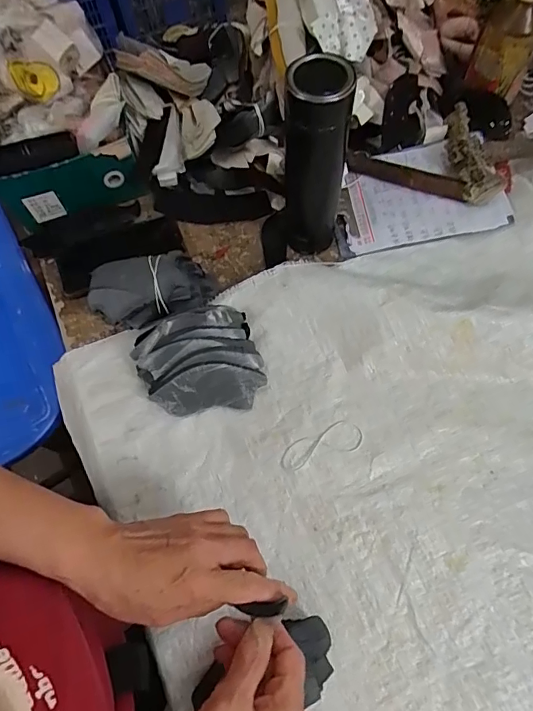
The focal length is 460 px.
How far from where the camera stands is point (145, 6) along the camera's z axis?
1.76 metres

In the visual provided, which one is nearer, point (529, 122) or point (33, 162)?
point (33, 162)

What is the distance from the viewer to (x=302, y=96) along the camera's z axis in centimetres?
40.6

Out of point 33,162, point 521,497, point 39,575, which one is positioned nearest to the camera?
point 39,575

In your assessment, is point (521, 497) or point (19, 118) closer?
point (521, 497)

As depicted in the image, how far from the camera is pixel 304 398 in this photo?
0.52 meters

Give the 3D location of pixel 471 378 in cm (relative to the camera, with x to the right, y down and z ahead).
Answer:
(23.3, 2.6, 52.1)

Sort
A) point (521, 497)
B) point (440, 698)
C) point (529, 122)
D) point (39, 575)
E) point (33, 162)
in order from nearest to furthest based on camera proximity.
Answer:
point (39, 575) → point (440, 698) → point (521, 497) → point (33, 162) → point (529, 122)

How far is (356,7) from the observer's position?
1.910ft

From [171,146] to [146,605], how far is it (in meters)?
0.57

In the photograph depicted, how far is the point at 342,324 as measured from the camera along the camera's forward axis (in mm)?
533

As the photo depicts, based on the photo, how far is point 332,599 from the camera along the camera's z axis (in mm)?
440

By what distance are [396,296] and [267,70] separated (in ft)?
1.18

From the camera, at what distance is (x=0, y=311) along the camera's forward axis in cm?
86.9

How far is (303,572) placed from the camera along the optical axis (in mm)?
451

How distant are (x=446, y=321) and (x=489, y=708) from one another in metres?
0.37

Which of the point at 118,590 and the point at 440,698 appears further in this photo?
the point at 440,698

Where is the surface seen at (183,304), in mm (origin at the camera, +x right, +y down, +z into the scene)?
(-99, -61, 544)

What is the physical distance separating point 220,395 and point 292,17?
1.614 ft

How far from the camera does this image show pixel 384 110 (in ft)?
1.96

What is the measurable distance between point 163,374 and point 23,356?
1.511 feet

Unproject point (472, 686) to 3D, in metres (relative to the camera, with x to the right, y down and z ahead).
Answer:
(0.184, 0.295, 0.409)

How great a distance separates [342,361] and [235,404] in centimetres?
13.5
